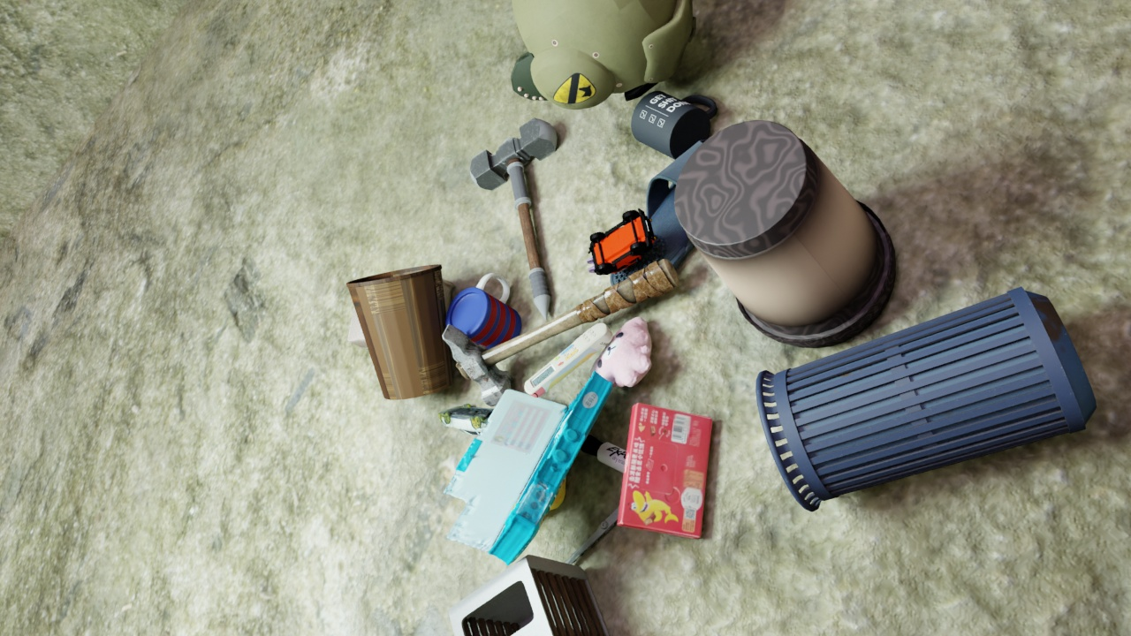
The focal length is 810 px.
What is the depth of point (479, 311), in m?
1.093
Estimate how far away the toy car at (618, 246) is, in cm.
98.2
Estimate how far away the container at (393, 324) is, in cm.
113.5
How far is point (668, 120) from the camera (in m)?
1.029
